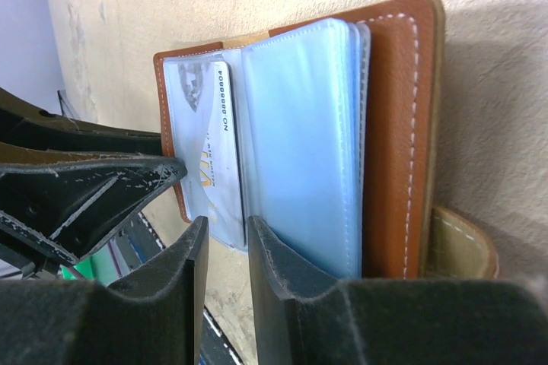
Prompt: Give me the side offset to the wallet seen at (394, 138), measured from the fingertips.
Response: Right: 4 centimetres

